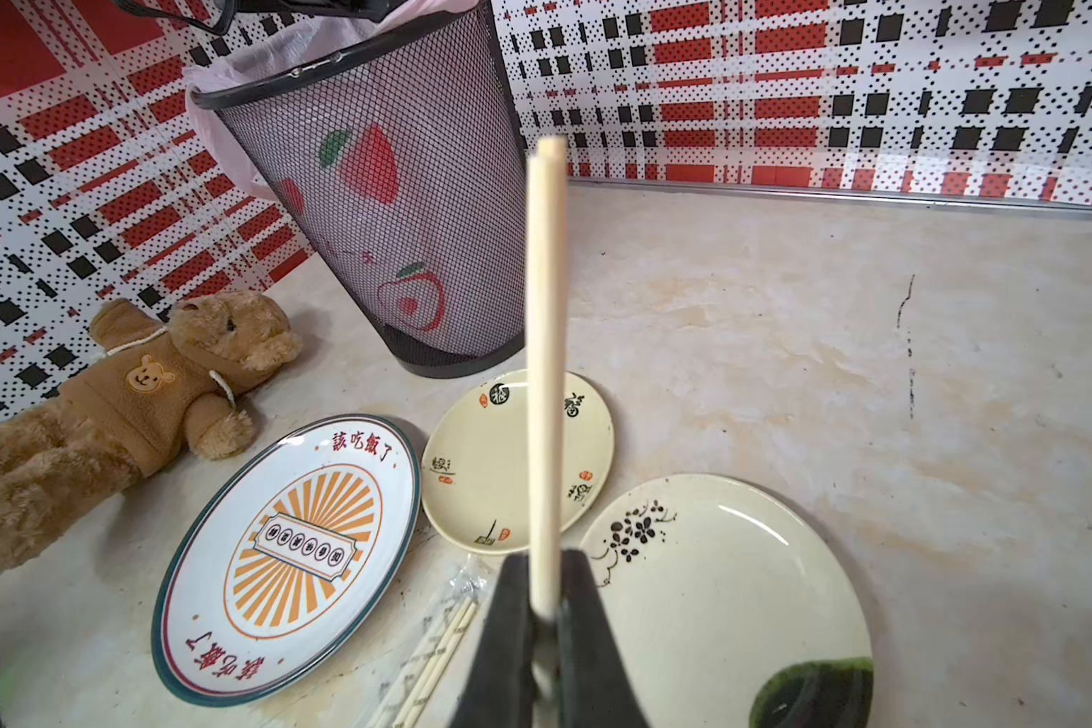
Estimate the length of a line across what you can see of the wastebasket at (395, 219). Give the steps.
Physical size ≈ 27.0 cm
Endpoints: (340, 50), (446, 377)
Size in pixels = √((446 - 340)² + (377 - 50)²) = 344 px
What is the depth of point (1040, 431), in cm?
30.0
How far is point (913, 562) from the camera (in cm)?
26.7
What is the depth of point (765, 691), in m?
0.235
